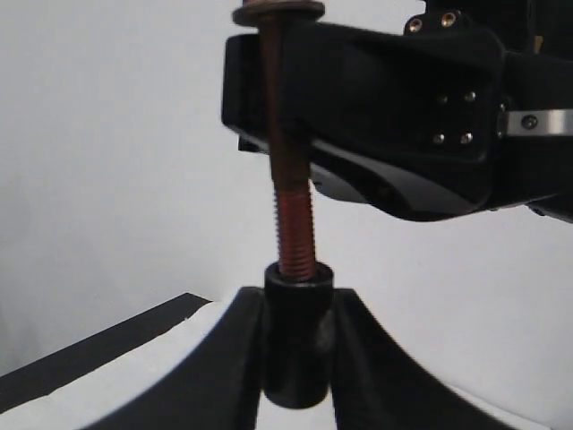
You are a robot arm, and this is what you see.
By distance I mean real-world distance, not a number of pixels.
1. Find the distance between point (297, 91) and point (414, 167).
4.3 cm
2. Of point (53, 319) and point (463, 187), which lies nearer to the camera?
point (463, 187)
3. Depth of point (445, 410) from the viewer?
6.5 cm
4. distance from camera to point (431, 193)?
13.1 cm
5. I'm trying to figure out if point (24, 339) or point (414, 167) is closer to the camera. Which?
point (414, 167)
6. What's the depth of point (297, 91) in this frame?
9.2 cm
